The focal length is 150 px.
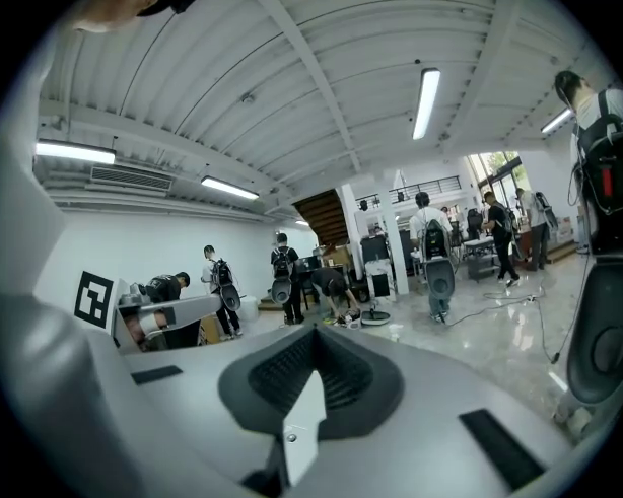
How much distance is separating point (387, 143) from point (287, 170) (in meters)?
1.950

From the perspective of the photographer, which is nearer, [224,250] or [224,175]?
[224,175]

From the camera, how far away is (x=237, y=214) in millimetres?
3470

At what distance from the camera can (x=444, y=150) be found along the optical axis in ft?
7.081

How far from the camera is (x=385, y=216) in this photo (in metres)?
2.877

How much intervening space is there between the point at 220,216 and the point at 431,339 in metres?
4.456

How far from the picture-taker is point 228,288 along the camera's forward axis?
2339 mm

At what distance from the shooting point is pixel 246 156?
213.1cm

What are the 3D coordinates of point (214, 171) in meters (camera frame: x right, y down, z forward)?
(-1.676, -1.321, 2.248)

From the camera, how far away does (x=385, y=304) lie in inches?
100.64

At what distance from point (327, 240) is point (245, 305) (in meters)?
3.314

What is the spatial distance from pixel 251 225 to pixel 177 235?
208.8 centimetres

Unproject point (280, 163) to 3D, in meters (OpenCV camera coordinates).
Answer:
(-0.568, -1.537, 2.542)

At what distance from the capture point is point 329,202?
13.722 ft

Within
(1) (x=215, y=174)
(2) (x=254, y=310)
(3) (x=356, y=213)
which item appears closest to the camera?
(1) (x=215, y=174)

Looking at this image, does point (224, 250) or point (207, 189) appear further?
point (224, 250)

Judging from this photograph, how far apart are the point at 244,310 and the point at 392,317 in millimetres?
2965

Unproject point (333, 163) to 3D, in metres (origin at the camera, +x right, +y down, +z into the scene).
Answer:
(0.428, -1.719, 2.833)

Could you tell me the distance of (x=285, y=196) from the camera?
3800 mm

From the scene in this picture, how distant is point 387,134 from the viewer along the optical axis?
203.3 centimetres

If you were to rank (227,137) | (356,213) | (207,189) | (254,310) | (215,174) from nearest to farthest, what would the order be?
1. (227,137)
2. (215,174)
3. (207,189)
4. (254,310)
5. (356,213)

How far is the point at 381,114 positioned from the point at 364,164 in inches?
53.21

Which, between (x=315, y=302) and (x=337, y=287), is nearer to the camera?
(x=337, y=287)
